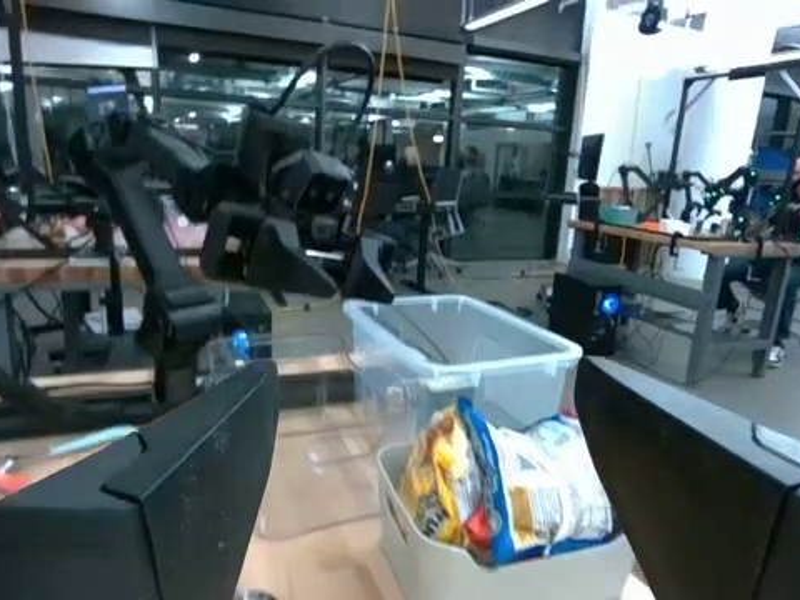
Prompt: How far forward of the tool tip is the white basket near 437,572, along the tool axis in inches? A rough figure will do.
Response: 7 inches

